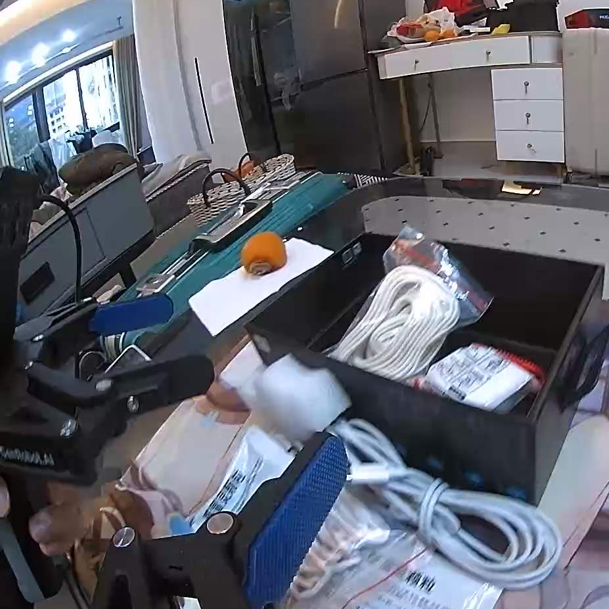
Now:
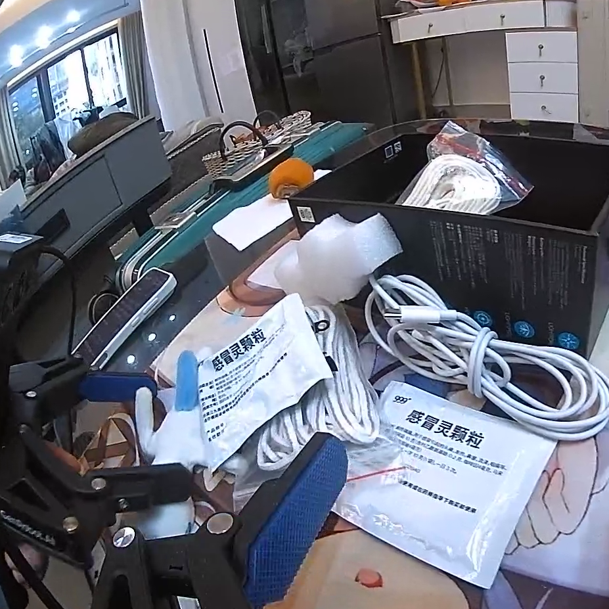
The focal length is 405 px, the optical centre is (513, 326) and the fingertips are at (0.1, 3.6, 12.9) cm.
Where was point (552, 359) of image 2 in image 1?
[499, 512]
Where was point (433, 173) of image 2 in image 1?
[390, 289]
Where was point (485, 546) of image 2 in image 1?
out of view
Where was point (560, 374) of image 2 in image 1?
[506, 527]
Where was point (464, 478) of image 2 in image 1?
out of view
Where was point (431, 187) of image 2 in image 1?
[388, 303]
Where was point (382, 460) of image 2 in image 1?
[347, 598]
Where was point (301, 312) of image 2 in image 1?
[266, 441]
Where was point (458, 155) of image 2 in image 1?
[415, 266]
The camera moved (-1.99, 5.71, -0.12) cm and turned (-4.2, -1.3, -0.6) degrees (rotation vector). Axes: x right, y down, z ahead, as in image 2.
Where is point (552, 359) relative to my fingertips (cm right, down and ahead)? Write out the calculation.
In image 1: (499, 512)
Lens distortion: too large to triangulate
Depth: about 17.3 cm
Right of the camera = (x - centre x) * depth / focal length = (552 - 513) * 17.3 / 405 = 1.7 cm
Down from the camera = (y - centre y) * depth / focal length = (359 - 326) * 17.3 / 405 = 1.4 cm
From the fingertips = (right, down, depth) - fingertips = (1.7, 1.4, 17.3) - (0.1, 3.6, 12.9) = (1.6, -2.2, 4.4) cm
Between the fingers? no
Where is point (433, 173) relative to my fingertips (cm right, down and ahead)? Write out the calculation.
In image 1: (390, 289)
Lens distortion: too large to triangulate
Depth: about 24.5 cm
Right of the camera: about -5.1 cm
Down from the camera: about -9.9 cm
From the fingertips = (right, down, depth) - fingertips = (-5.1, -9.9, 24.5) - (0.1, 3.6, 12.9) = (-5.2, -13.5, 11.6) cm
Between the fingers? no
